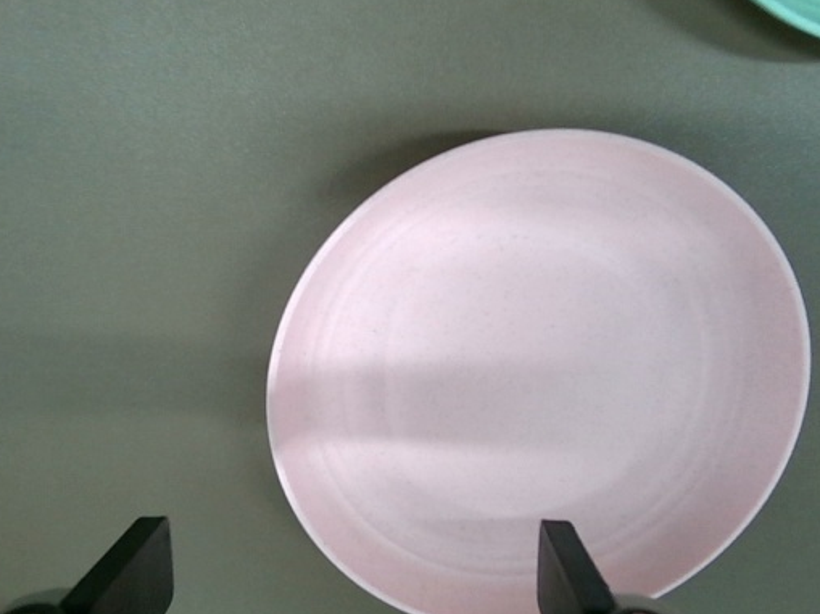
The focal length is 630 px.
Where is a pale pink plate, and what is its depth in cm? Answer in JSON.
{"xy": [551, 326], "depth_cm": 24.6}
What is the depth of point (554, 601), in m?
0.134
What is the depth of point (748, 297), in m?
0.231
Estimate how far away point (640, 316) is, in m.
0.245
